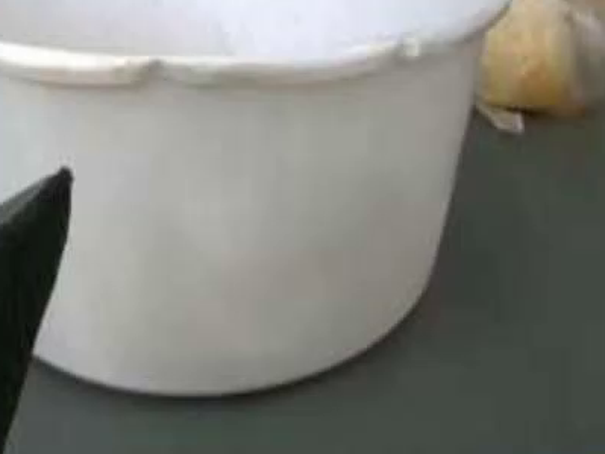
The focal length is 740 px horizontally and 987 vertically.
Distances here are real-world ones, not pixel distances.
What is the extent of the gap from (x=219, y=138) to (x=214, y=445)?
76mm

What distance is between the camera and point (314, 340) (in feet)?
0.82

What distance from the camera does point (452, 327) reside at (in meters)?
0.28

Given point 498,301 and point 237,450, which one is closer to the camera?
point 237,450

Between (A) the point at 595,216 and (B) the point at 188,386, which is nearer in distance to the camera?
(B) the point at 188,386

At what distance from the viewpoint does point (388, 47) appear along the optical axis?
209 millimetres

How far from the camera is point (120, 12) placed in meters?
0.38

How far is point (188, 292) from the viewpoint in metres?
0.23

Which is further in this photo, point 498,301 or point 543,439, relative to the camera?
point 498,301

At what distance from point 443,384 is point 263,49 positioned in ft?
0.61

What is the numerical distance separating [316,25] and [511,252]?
13.0cm

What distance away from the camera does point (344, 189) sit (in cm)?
22.7

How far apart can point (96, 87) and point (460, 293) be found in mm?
157

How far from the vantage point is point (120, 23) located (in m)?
0.38

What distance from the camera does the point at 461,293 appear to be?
0.29 meters

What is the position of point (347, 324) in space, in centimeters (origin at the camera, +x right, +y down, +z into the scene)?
(1.6, 2.5, 25.4)

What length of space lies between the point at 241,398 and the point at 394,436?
0.05 metres

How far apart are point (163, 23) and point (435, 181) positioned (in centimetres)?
18.9

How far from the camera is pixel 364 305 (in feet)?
0.84

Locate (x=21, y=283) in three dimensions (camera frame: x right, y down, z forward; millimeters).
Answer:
(-43, 6, 112)

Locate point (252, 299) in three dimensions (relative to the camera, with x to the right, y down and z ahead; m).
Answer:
(-0.016, 0.017, 0.235)
